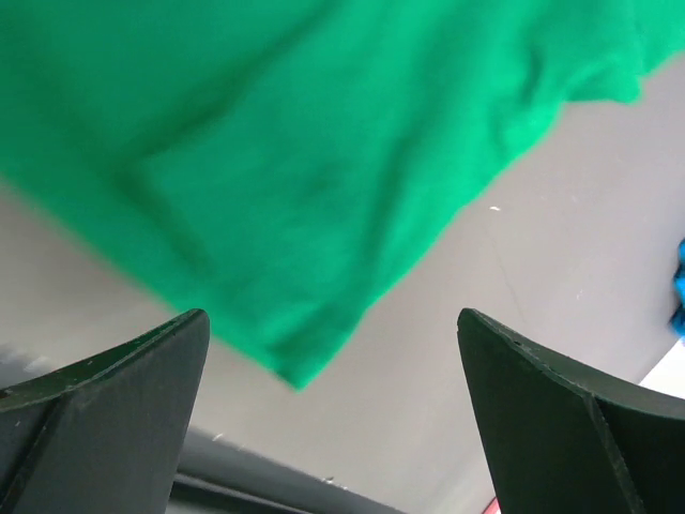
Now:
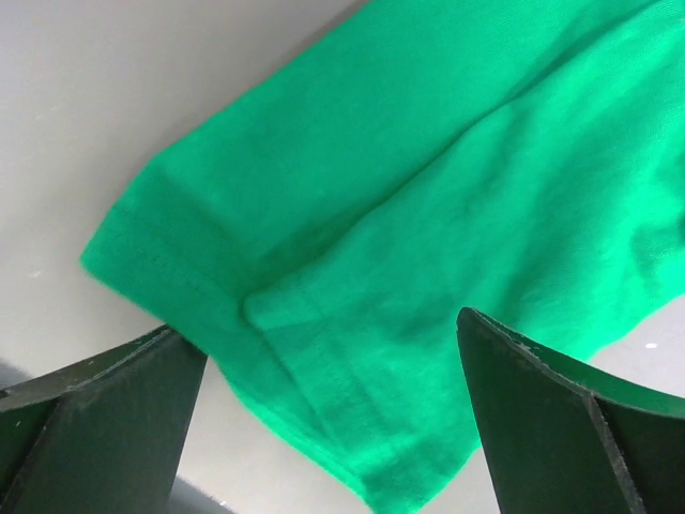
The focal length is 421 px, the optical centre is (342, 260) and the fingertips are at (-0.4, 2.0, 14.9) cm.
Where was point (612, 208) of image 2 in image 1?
[476, 69]
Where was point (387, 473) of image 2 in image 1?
[293, 339]
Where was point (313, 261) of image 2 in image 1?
[200, 124]
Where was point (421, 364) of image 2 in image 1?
[318, 231]
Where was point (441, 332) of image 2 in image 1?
[335, 197]
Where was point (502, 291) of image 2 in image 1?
[390, 152]
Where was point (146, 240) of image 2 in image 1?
out of view
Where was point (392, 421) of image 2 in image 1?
[294, 289]
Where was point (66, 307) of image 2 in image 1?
out of view
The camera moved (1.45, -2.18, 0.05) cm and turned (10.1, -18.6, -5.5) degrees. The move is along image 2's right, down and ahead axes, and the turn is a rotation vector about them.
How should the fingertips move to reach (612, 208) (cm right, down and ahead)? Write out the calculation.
In image 1: (476, 69)
Lens distortion: small
Without the rotation = (476, 69) rotated by (-10.1, 18.6, 5.5) degrees = (653, 149)
Parallax in y = 149 − 208 = -59 px
Pixels from centre = 149 − 260 = -111 px
Depth = (focal length × move down − pixels from centre × move ahead) / parallax = (421 × (-2.18) − (-111) × 0.05) / (-59) = (-917.78 − (-5.55)) / (-59) = -912.23 / (-59) = 15.5 cm
Right of the camera ≈ 10.1 cm
Down from the camera ≈ -2.0 cm
Offset = (right, down, depth) − fingertips = (10.1, -2.0, 15.5) − (-0.4, 2.0, 14.9) = (10.5, -4.0, 0.6) cm
If I closed now, would that point be between the fingertips? no
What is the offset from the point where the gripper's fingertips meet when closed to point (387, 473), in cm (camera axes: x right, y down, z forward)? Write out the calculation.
In image 1: (293, 339)
Lens distortion: small
Without the rotation = (293, 339) rotated by (-10.1, 18.6, 5.5) degrees = (421, 423)
Parallax in y = 423 − 473 = -50 px
Pixels from centre = 423 − 260 = 163 px
Depth = (focal length × move down − pixels from centre × move ahead) / parallax = (421 × (-2.18) − 163 × 0.05) / (-50) = (-917.78 − 8.15) / (-50) = -925.93 / (-50) = 18.5 cm
Right of the camera = (x − centre x) × depth / focal length = (387 − 342) × 18.5 / 421 = 2.0 cm
Down from the camera = (y − centre y) × depth / focal length = (473 − 260) × 18.5 / 421 = 9.4 cm
Offset = (right, down, depth) − fingertips = (2.0, 9.4, 18.5) − (-0.4, 2.0, 14.9) = (2.4, 7.4, 3.6) cm
If I closed now, would that point be between the fingertips? no
